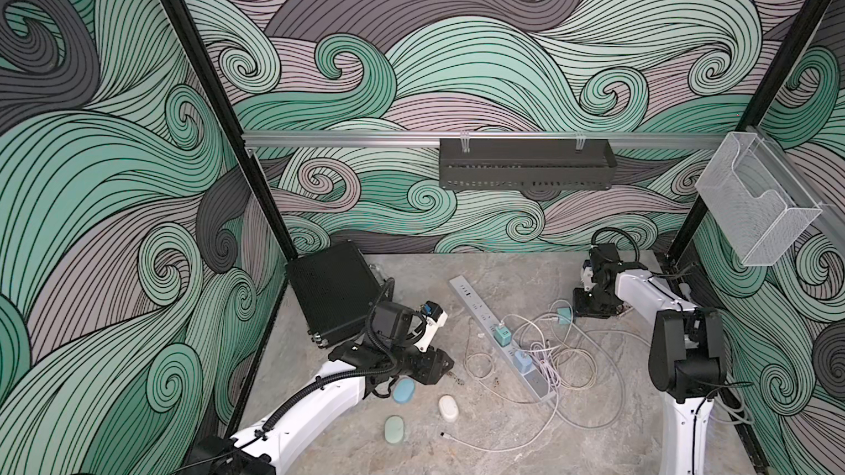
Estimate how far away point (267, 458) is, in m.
0.431
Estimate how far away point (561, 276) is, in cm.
117.8
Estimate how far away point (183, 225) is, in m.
0.808
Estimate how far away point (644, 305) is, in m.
0.697
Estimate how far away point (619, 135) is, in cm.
96.9
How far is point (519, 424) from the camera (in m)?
0.900
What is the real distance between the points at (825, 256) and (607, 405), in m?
0.512
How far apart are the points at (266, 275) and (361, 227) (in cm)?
30.0
